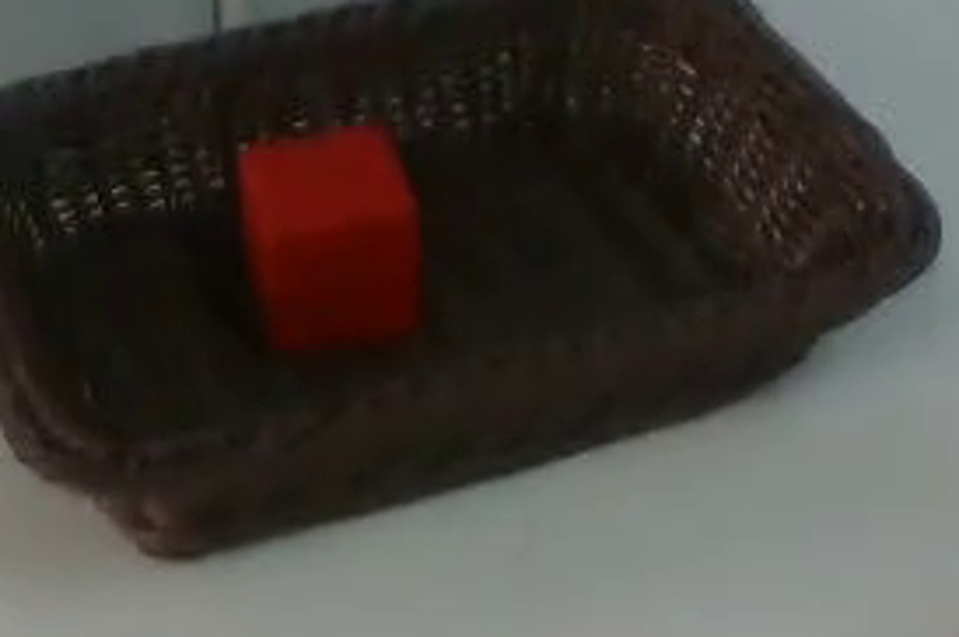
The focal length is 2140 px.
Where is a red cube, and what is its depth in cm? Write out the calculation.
Pixel: (330, 232)
Opposite edges: (319, 139), (345, 344)
Span in the image = sqrt((345 - 319)**2 + (344 - 139)**2) = 207 px
Actual span ~ 6.7 cm
Depth = focal length * actual span / span in the image = 2140 * 6.7 / 207 = 69.3 cm
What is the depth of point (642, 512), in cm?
66.1
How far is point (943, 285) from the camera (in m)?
0.732
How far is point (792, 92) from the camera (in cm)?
71.0
